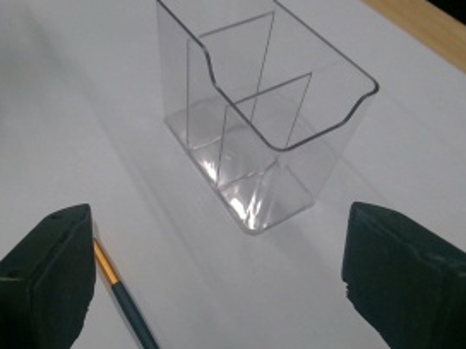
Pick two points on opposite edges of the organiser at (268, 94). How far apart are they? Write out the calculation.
Physical size ≈ 13.6 cm
Edges: (158, 31), (330, 171)
Size in the image = √((330 - 158)² + (171 - 31)²) = 222 px
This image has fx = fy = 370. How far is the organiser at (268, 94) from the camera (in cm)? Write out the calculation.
Distance from the camera = focal length × physical size / size in the image = 370 × 13.6 / 222 = 22.7 cm
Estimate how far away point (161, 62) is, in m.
0.254
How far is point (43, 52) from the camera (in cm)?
35.1
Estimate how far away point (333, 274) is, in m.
0.236
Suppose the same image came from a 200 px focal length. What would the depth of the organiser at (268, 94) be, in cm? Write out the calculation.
Distance from the camera = focal length × physical size / size in the image = 200 × 13.6 / 222 = 12.3 cm
